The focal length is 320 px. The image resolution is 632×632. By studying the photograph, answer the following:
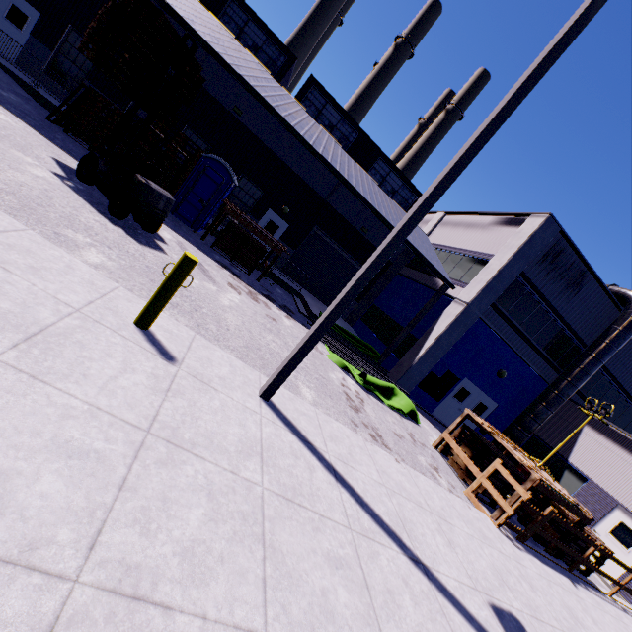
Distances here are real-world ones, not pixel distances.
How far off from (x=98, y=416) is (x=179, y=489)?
3.04ft

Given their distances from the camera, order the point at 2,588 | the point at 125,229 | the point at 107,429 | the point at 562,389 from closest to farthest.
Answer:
the point at 2,588 → the point at 107,429 → the point at 125,229 → the point at 562,389

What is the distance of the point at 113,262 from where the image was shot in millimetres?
5641

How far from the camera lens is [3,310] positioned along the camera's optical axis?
9.57 feet

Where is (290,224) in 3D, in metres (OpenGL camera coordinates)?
(-1.51, 5.48, -18.95)

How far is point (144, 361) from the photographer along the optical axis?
371 centimetres

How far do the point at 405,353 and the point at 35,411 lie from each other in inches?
602

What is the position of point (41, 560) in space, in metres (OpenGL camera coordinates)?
(-1.49, -1.33, -1.72)

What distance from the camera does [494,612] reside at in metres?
4.44

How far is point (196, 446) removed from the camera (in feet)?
10.4

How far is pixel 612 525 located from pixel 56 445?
18.6 m

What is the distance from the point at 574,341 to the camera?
16.2m

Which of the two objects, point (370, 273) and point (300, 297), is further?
point (300, 297)

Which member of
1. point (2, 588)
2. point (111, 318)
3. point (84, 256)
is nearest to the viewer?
point (2, 588)

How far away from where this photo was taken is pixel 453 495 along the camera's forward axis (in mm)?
7520

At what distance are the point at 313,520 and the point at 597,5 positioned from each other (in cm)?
717

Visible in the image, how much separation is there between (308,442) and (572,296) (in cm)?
1656

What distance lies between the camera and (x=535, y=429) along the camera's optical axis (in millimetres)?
15930

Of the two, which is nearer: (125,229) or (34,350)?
(34,350)

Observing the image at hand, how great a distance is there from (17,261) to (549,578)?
1171 centimetres

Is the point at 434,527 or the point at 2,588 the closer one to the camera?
the point at 2,588

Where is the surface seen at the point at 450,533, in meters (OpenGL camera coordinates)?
(2.40, -3.87, -5.62)

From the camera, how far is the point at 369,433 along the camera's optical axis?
7535 mm
